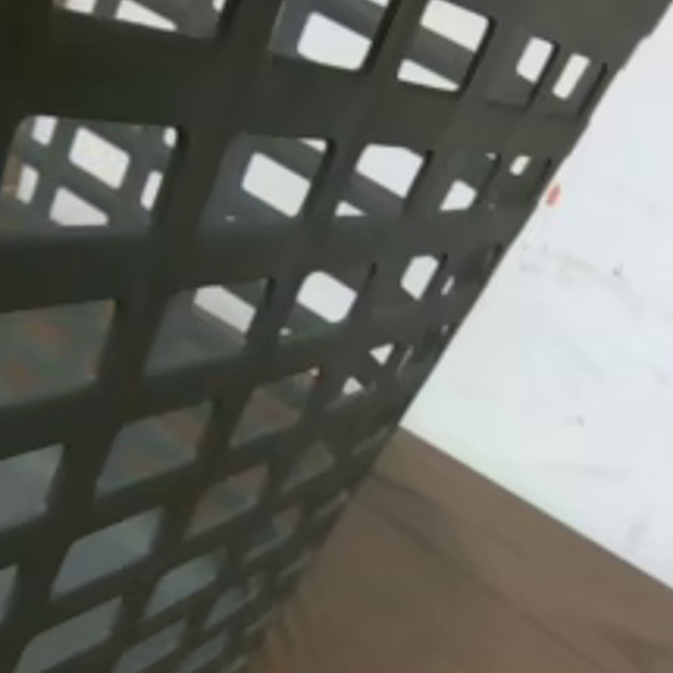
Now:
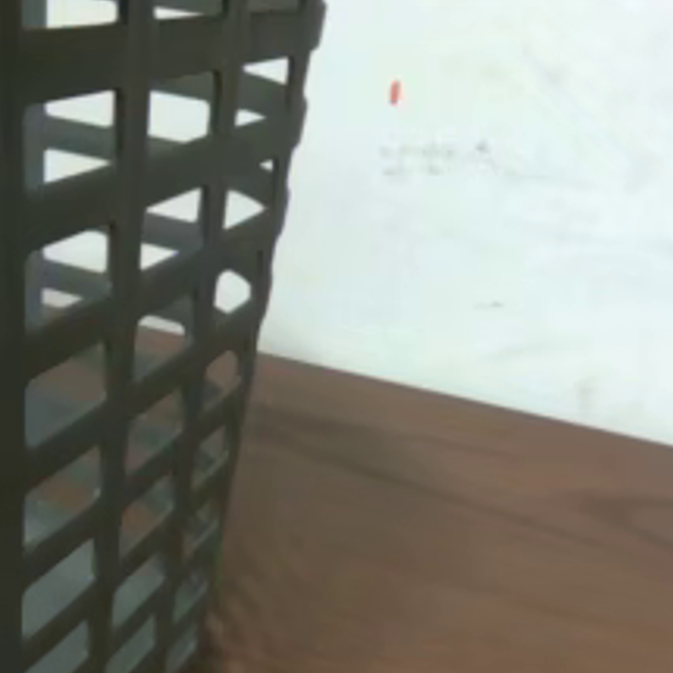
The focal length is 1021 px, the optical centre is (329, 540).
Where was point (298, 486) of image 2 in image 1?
[351, 533]
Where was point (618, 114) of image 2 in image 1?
out of view
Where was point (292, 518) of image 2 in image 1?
[338, 562]
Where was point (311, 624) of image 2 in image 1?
[335, 671]
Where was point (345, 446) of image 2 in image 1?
[402, 508]
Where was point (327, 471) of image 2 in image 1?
[379, 526]
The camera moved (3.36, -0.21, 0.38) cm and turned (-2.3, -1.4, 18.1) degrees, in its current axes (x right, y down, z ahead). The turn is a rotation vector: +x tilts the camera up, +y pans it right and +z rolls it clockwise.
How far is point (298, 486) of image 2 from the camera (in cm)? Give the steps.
Match in image 1: (351, 533)
Lens distortion: small
Without the rotation = (351, 533) rotated by (2.3, 1.4, -18.1) degrees = (366, 482)
Disparity in x = 366 - 298 = 68 px
Pixels from centre = 366 - 329 = 37 px
Depth = (focal length · move right - pixels from centre · move ahead) / disparity = (1021 · 3.36 - 37 · 0.38) / 68 = (3430.56 - 14.06) / 68 = 3416.5 / 68 = 50.2 cm
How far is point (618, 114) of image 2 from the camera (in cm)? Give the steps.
Match in image 1: out of view, so can't triangulate
Estimated depth ≈ 53.2 cm
